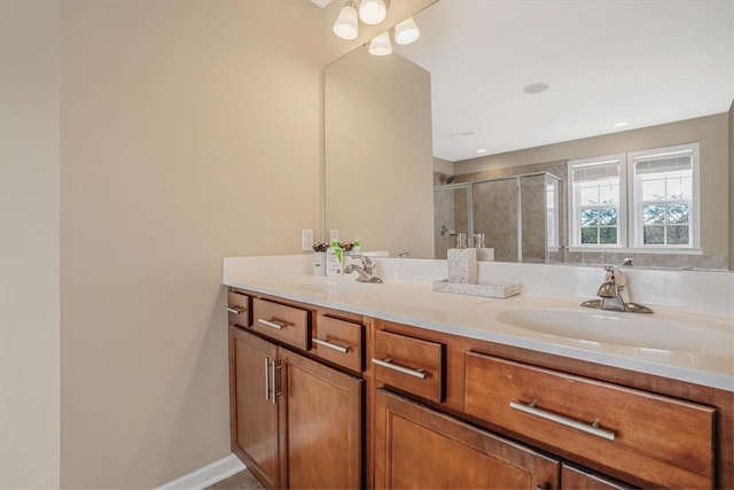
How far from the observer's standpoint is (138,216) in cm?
138

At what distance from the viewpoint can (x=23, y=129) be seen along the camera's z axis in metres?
1.24

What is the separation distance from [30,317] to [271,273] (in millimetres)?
879

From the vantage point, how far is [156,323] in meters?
1.43

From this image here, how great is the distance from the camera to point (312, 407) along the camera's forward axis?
113 centimetres

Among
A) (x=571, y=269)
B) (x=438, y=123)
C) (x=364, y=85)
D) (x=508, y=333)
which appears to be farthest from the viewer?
(x=364, y=85)

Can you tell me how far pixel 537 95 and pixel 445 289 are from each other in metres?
0.75

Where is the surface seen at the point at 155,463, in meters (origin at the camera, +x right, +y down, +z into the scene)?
(-0.85, 0.88, 1.42)

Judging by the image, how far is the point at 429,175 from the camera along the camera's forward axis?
1.55 m

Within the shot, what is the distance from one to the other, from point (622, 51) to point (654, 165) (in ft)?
1.17

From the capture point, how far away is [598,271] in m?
1.06

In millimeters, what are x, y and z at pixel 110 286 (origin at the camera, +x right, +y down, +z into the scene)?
(-958, 154, 1317)

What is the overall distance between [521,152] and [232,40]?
54.5 inches

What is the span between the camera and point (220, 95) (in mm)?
1602

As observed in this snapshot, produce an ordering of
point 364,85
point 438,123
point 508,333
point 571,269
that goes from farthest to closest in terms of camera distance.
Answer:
point 364,85 → point 438,123 → point 571,269 → point 508,333

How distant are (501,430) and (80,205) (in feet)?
4.88

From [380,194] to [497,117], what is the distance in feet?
2.21

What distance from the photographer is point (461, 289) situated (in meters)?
1.21

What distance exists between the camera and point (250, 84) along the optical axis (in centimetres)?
170

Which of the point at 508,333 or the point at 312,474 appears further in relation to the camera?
the point at 312,474

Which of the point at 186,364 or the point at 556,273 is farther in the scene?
the point at 186,364

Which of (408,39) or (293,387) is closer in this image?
(293,387)

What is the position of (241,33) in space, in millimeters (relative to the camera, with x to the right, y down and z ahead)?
(-596, -1002, 1674)
